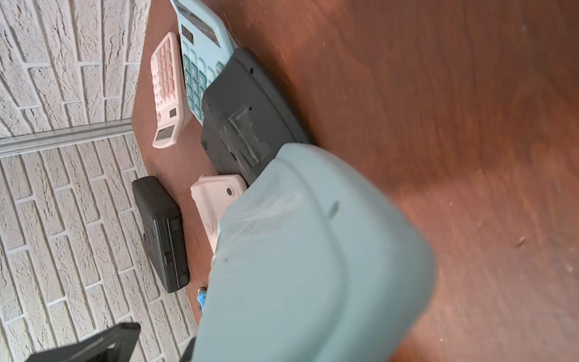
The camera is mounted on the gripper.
<question>Which one is less deep in the scene, the point at (559, 35) or the point at (106, 217)?
[A] the point at (106, 217)
[B] the point at (559, 35)</question>
<answer>B</answer>
<question>Estimate the distance that separates the point at (25, 127) and the point at (560, 351).
[A] 1912 millimetres
[B] 968 millimetres
[C] 3776 millimetres
[D] 7457 millimetres</question>
<answer>B</answer>
<question>The point at (559, 35) to the point at (43, 198), how far?
[A] 1900 millimetres
[B] 953 millimetres</question>
<answer>B</answer>
<question>Camera-to-point at (25, 127) range?
[A] 618 millimetres
[B] 392 millimetres
[C] 974 millimetres
[D] 1537 millimetres</question>
<answer>A</answer>
<question>What distance is the point at (516, 13) from the camera at?
[A] 275 millimetres
[B] 129 millimetres</question>
<answer>B</answer>
